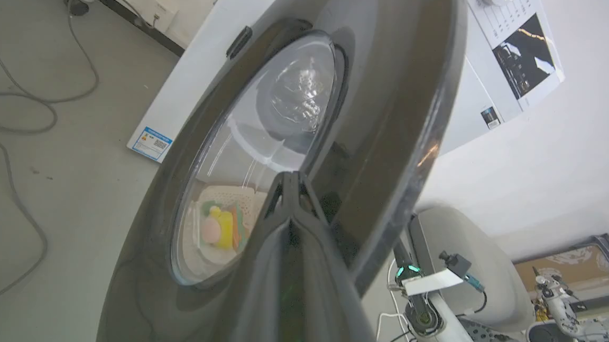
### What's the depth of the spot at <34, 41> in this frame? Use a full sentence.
In camera coordinates, the spot at <34, 41> has a depth of 59.6 centimeters.

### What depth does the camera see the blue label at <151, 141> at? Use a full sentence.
Relative to the camera, the blue label at <151, 141> sits at a depth of 65.2 centimeters.

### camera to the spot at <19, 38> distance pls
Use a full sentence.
The camera is separated from the spot at <19, 38> by 57.2 centimeters.

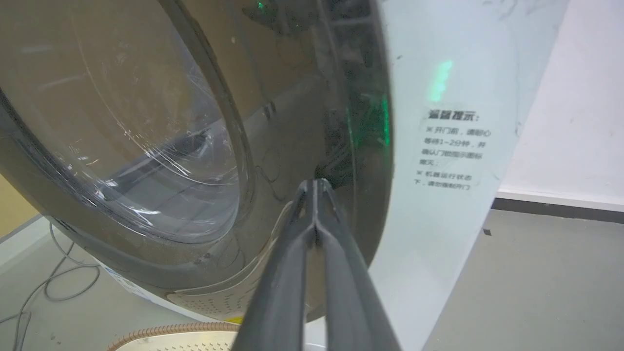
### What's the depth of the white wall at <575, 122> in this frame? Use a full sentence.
In camera coordinates, the white wall at <575, 122> has a depth of 53.1 centimeters.

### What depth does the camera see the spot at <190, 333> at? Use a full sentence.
Relative to the camera, the spot at <190, 333> sits at a depth of 36.0 centimeters.

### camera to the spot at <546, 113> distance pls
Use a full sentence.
The camera is separated from the spot at <546, 113> by 53.6 centimeters.

